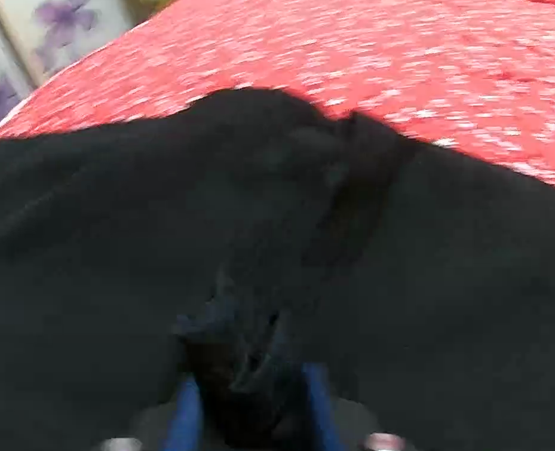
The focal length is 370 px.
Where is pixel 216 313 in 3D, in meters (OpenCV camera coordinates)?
(-0.019, 0.027, 0.110)

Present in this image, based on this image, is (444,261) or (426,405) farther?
(444,261)

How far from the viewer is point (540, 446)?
0.249 feet

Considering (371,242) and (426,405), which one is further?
(371,242)

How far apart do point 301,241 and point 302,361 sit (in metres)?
0.051

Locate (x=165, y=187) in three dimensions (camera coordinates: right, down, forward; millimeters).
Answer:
(-55, -20, 179)

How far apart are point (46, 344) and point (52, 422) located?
3.6cm

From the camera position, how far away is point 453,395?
95 millimetres

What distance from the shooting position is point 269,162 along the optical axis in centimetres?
17.8

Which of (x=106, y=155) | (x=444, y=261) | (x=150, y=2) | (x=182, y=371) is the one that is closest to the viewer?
(x=182, y=371)

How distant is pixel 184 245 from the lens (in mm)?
157

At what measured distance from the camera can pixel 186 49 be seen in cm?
38.2

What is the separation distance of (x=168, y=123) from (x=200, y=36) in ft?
0.896

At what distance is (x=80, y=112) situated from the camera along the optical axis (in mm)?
322

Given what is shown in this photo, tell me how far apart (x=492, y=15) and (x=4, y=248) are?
573mm

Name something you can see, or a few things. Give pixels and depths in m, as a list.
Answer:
- pants [493, 283]: 0.121 m

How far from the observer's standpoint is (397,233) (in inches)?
5.72

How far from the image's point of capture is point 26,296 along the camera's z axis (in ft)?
0.476
